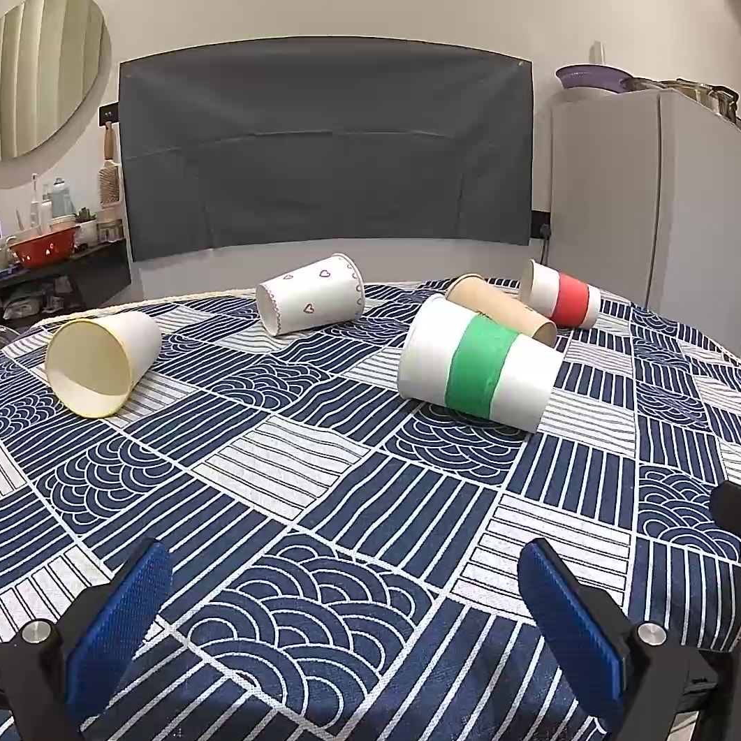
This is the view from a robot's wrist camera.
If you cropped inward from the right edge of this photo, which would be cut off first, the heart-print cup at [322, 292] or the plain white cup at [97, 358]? the heart-print cup
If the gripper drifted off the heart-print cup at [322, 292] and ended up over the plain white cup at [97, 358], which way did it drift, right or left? left
